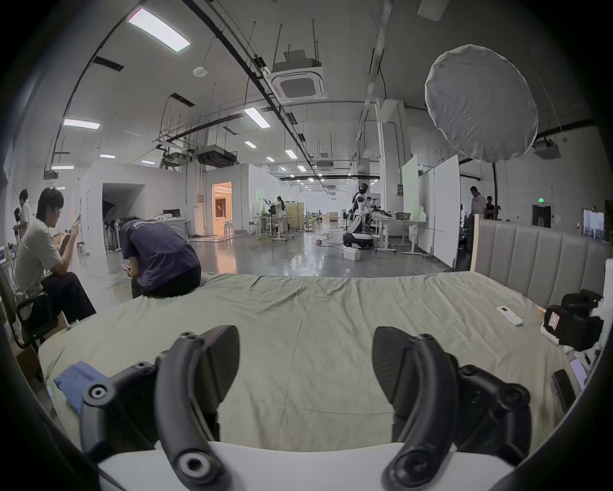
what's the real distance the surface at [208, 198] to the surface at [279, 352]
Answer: 7.81 m
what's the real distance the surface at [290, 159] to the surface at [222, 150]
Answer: 2.94 m
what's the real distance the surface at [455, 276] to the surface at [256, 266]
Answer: 2.86 m
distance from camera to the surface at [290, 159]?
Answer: 7.33 m
